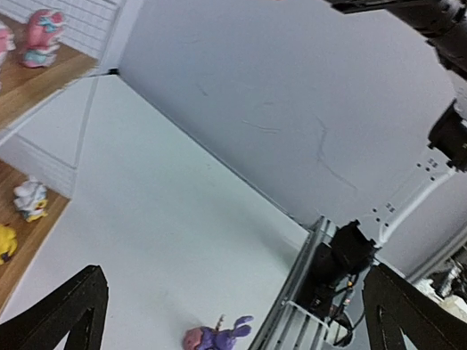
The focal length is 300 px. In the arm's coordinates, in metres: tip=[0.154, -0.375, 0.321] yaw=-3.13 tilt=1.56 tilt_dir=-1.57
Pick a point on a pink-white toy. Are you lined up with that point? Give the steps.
Pink-white toy: pixel (45, 22)
Going straight down, the gripper lands: below the picture
Offset right in the picture ≈ -0.187 m
Offset up in the picture ≈ 0.182 m
Picture right, in the arm's axes = (cos(yaw), sin(yaw)) = (cos(-3.13), sin(-3.13)) = (-1.000, -0.012)
Picture up, in the arm's axes = (-sin(yaw), cos(yaw)) = (0.012, -1.000)
Move = offset right × picture right + offset up × picture up = -0.187 × (-1.000, -0.012) + 0.182 × (0.012, -1.000) = (0.189, -0.180) m
Target = tip + move = (0.154, -0.375) + (0.189, -0.180) = (0.343, -0.555) m
Length of the move = √(0.189² + (-0.180)²) = 0.261 m
Lined up (within 0.02 m)? 0.261 ≥ 0.02, so no
